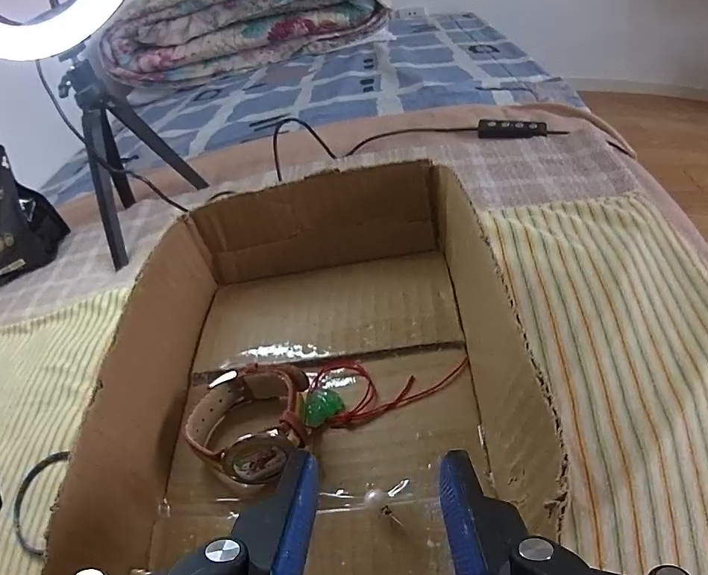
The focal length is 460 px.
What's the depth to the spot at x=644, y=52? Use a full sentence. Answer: From where the picture was taken, the spot at x=644, y=52 is about 1.275 m away.
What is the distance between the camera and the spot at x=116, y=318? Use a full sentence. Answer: From the viewpoint of this photo, the spot at x=116, y=318 is 0.316 m away.
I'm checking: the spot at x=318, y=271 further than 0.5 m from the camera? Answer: Nope
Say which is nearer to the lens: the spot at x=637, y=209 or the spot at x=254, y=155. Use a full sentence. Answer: In the comparison between the spot at x=637, y=209 and the spot at x=254, y=155, the closer to the camera is the spot at x=637, y=209.
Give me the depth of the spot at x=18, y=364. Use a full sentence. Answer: Looking through the camera, the spot at x=18, y=364 is about 0.310 m away.
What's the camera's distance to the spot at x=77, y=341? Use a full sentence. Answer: The picture puts the spot at x=77, y=341 at a depth of 0.309 m.
